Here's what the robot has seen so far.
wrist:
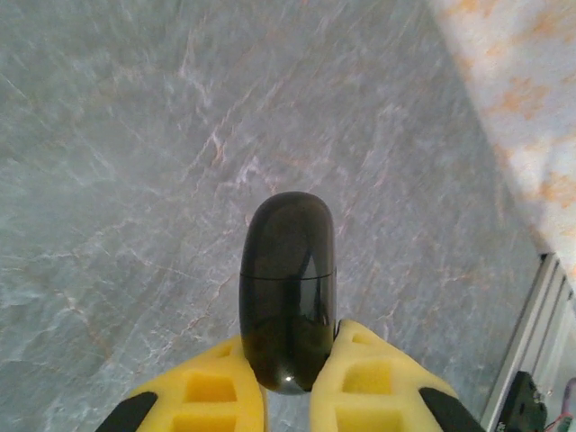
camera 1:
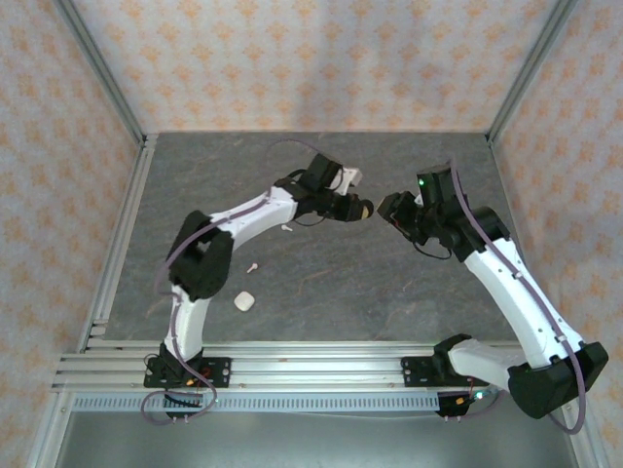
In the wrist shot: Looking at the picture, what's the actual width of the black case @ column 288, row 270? about 2.1 centimeters
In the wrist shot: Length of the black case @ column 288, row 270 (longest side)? about 4.4 centimeters
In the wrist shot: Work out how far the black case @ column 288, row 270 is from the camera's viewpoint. about 7.0 centimeters
